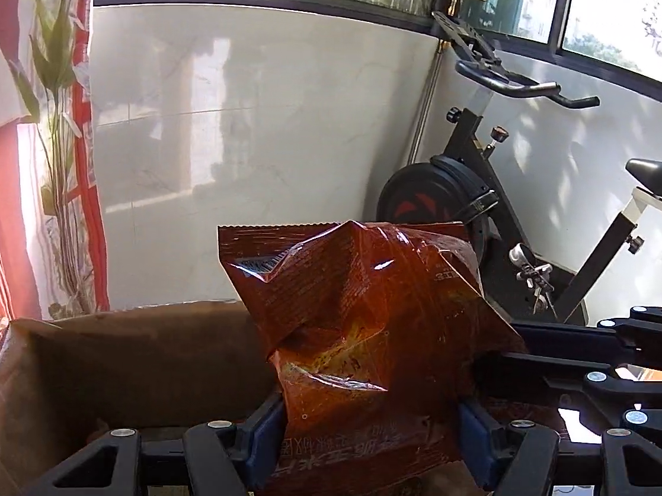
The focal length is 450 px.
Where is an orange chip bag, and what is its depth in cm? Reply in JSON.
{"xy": [373, 319], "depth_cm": 15.1}
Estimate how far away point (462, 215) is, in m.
1.363
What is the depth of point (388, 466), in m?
0.144
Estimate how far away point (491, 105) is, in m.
1.497
